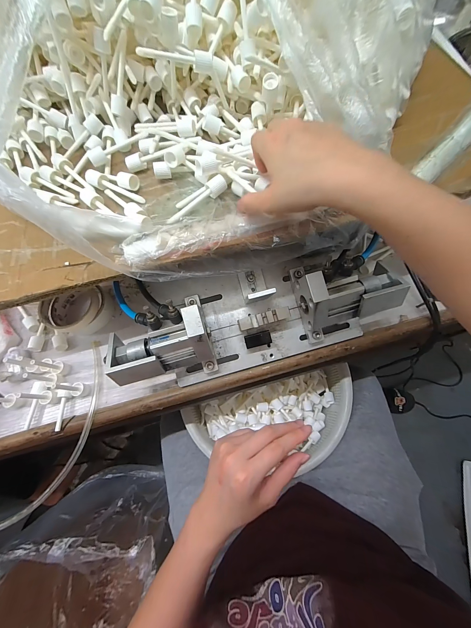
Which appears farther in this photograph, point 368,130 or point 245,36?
point 245,36

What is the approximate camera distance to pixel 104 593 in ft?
2.341

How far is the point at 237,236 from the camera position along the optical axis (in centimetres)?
25.8

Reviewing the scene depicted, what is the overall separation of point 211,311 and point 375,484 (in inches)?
15.55

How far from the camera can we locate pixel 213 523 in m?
0.243

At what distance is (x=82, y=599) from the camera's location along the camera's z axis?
26.69 inches

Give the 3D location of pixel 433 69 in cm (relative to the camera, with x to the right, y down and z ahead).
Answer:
(29.6, -36.7, 36.8)

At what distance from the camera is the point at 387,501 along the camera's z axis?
0.392m

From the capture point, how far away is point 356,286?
0.303 metres

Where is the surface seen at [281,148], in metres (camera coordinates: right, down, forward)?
(0.038, -0.139, 0.206)

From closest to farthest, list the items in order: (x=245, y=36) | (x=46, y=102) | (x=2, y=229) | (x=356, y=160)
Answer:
1. (x=356, y=160)
2. (x=245, y=36)
3. (x=2, y=229)
4. (x=46, y=102)

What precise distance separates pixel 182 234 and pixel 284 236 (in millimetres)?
110

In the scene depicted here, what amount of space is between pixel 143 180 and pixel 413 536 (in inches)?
25.38

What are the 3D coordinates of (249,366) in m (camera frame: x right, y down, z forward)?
(0.020, 0.076, 0.354)

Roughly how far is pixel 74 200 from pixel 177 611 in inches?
18.32

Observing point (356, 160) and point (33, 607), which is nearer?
point (356, 160)

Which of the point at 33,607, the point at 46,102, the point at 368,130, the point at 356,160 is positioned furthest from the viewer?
the point at 33,607

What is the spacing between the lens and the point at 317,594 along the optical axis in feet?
0.686

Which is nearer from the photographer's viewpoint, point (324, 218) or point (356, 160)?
point (356, 160)

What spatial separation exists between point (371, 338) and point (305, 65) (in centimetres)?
33.3

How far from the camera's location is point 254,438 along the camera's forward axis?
25.6 centimetres

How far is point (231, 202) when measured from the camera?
0.954 ft

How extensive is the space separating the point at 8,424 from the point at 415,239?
542 mm
